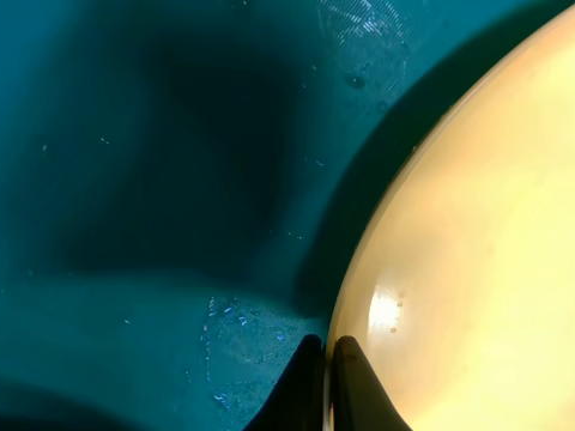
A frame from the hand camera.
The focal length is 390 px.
Q: Sideways and up-down adjustment to point the claw at the plate at (544, 240) (inches)?
A: 2.3in to the right / 0.9in up.
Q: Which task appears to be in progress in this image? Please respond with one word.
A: Grasping
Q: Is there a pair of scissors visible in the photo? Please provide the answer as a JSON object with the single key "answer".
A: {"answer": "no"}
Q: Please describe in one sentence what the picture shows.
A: The picture shows the dark tips of a gripper at the rim of a smooth, pale yellow, rounded object resembling a plate or shallow dish, against a teal surface marked with smudges, specks and shadows.
